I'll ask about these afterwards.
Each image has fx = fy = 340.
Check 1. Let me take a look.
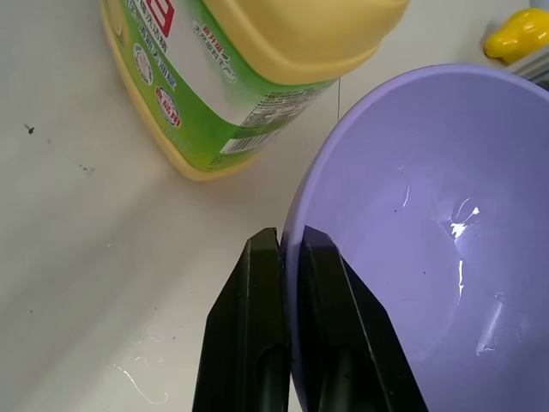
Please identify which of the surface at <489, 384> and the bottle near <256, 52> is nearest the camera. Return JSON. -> {"estimate": "bottle near <256, 52>"}
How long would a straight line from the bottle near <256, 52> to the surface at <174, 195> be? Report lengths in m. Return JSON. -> {"estimate_m": 0.146}
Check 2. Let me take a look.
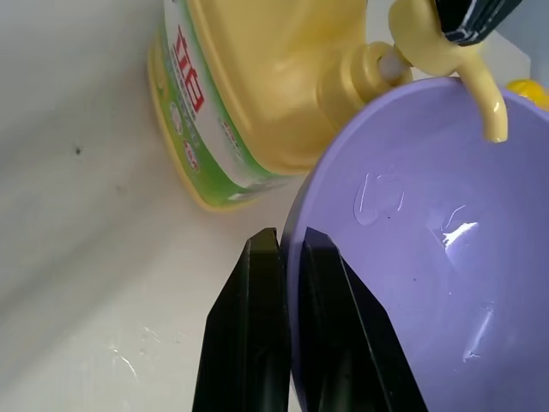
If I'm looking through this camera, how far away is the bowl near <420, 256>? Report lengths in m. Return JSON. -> {"estimate_m": 0.140}
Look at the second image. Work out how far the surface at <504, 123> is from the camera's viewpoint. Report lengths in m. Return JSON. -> {"estimate_m": 0.097}
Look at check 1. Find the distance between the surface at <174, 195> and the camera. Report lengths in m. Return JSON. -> {"estimate_m": 0.235}
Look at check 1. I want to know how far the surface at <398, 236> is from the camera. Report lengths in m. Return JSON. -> {"estimate_m": 0.134}
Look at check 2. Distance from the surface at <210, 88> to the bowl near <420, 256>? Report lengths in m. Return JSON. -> {"estimate_m": 0.125}
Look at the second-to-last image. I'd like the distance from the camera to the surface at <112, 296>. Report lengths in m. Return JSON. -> {"estimate_m": 0.208}
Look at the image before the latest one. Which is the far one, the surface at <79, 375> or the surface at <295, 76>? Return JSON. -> {"estimate": "surface at <79, 375>"}
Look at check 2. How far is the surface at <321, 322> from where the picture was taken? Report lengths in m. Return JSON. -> {"estimate_m": 0.064}
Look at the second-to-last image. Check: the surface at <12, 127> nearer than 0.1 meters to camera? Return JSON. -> {"estimate": false}
